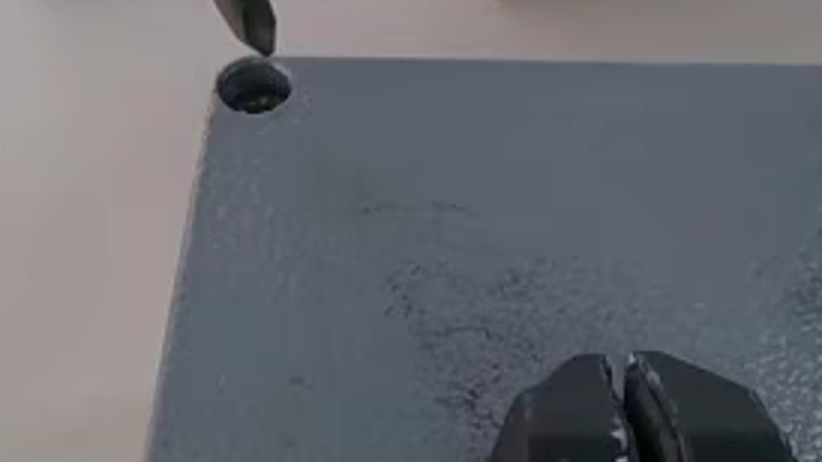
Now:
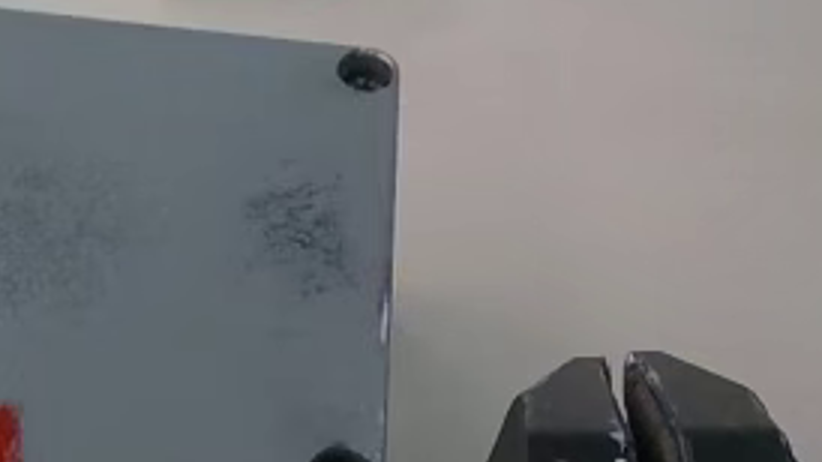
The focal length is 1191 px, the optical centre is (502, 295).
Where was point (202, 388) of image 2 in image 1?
out of view
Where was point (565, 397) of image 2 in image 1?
on the gripper
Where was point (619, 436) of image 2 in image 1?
on the gripper
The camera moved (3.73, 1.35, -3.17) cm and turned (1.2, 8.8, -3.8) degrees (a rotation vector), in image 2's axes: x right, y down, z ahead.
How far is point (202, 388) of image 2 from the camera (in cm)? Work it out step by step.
Same point in image 1: out of view, so can't triangulate
Estimated depth ≈ 12.0 cm
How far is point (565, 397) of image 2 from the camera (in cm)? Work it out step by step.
Same point in image 1: it moves with the camera, so can't triangulate
Estimated depth ≈ 9.1 cm
